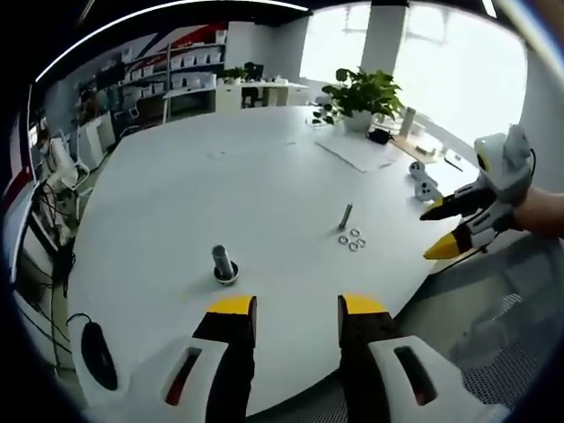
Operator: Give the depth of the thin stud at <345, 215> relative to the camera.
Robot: 0.327 m.
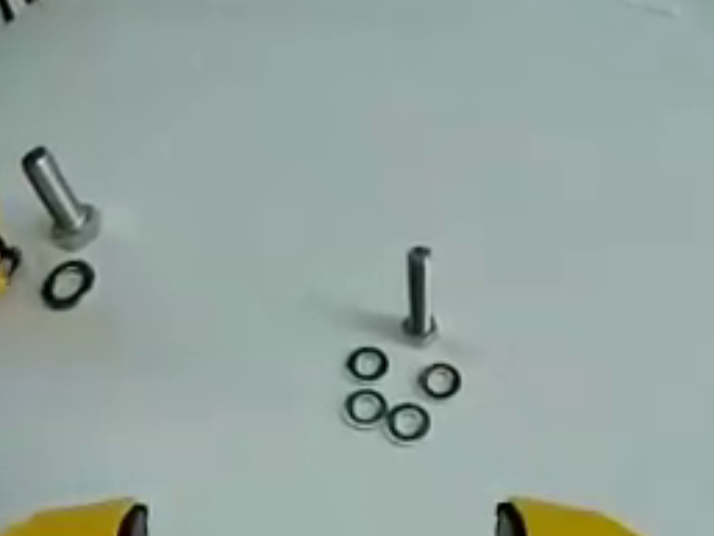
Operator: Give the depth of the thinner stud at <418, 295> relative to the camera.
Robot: 0.250 m.
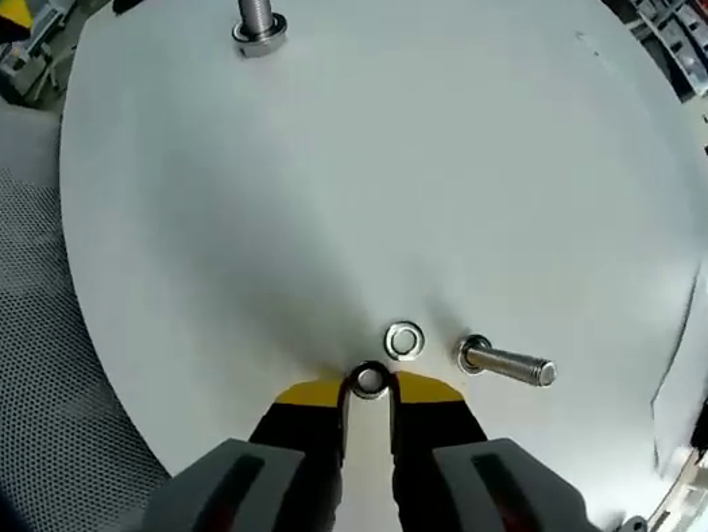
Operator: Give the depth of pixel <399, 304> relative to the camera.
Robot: 0.131 m.
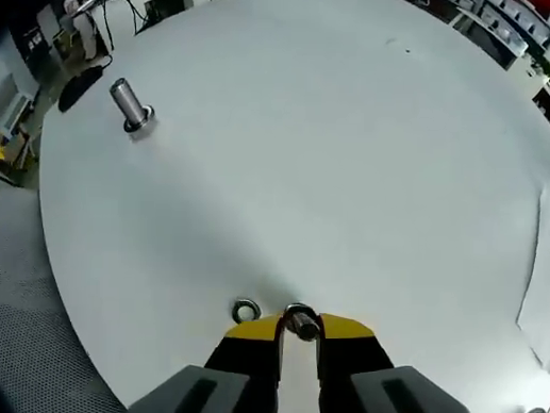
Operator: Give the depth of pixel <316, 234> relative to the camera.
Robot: 0.157 m.
